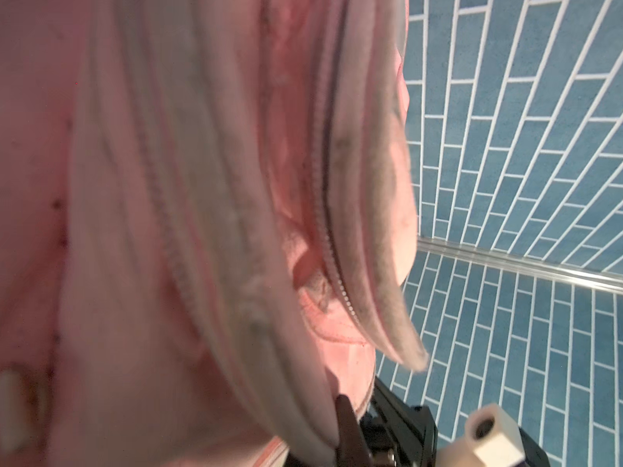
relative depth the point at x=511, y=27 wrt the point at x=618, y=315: -22.7cm.
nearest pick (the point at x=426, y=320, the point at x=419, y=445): The point at x=419, y=445.
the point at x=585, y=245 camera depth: 58.7cm.
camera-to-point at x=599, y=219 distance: 52.0cm.
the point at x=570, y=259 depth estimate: 64.3cm.
